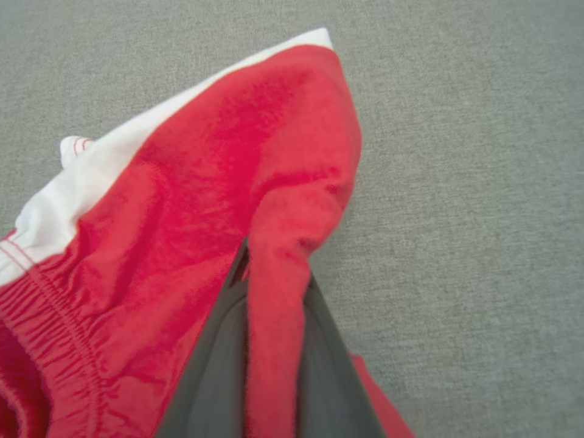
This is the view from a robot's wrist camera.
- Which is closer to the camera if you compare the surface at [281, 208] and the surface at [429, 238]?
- The surface at [281, 208].
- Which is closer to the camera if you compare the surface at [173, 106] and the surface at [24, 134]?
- The surface at [173, 106].
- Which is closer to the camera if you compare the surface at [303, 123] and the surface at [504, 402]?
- The surface at [303, 123].
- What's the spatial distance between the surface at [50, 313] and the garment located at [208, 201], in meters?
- Approx. 0.070 m.
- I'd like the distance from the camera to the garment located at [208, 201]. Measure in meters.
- Approx. 0.110 m.
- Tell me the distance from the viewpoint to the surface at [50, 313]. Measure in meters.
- Approx. 0.097 m.
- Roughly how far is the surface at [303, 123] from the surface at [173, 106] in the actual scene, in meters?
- Approx. 0.049 m.
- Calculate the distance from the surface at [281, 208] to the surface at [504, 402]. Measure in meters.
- Approx. 0.124 m.
